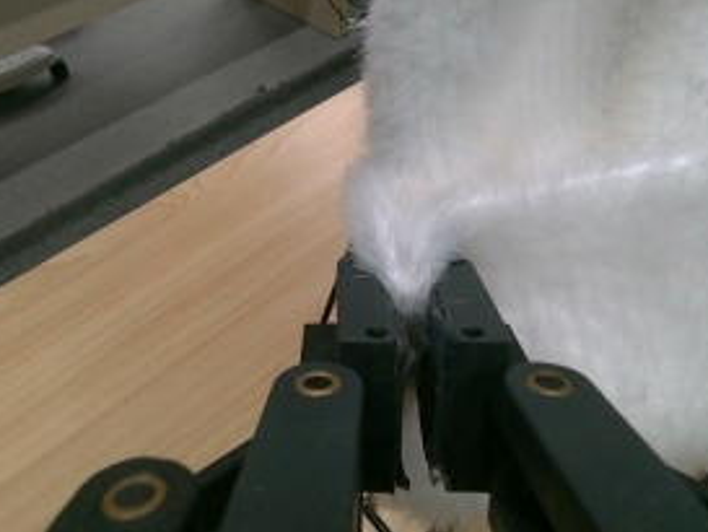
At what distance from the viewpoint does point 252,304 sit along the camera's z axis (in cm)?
35.1

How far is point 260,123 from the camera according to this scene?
1449 mm

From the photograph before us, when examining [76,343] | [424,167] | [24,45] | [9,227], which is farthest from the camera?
[9,227]

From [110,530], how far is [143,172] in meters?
1.420

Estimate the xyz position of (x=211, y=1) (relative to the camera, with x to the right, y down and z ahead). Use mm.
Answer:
(-484, -897, 1887)

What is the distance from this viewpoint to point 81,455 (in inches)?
11.64

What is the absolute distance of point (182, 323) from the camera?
346 mm

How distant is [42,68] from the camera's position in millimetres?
1582

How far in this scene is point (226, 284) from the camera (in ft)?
1.193

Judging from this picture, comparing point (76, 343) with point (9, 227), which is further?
point (9, 227)

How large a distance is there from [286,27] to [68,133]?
28.67 inches

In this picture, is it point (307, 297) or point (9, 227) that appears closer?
point (307, 297)

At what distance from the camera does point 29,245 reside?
4.086 ft

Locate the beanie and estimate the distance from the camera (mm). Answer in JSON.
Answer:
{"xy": [636, 185], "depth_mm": 101}

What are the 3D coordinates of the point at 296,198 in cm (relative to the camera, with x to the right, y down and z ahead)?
(-4.2, -4.9, 41.0)

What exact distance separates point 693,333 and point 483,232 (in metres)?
0.056

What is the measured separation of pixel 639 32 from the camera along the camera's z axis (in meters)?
0.102

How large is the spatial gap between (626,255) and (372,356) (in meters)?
0.058
